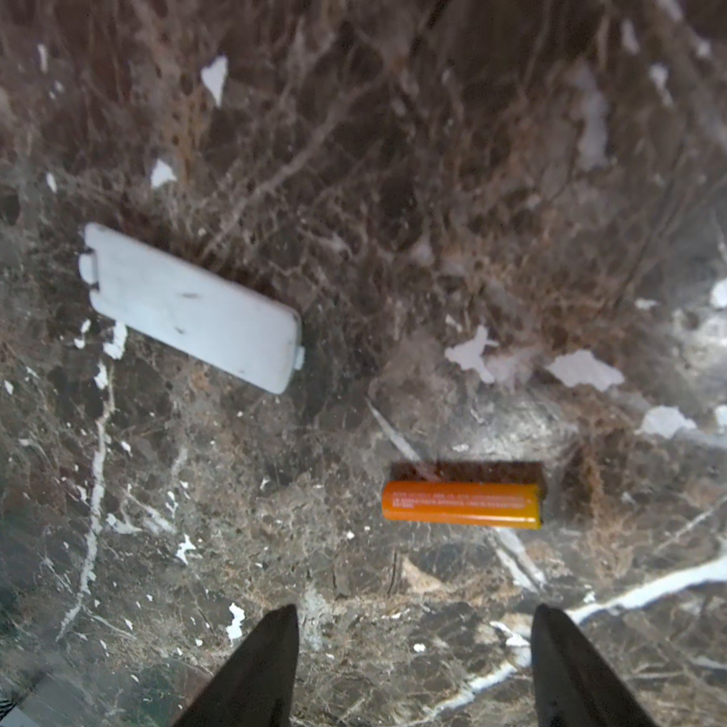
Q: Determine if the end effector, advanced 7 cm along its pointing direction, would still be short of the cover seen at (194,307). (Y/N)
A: N.
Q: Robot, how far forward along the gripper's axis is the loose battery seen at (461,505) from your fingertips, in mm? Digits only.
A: 21
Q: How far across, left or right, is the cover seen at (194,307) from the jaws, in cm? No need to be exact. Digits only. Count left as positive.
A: 6
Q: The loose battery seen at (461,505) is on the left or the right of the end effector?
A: right
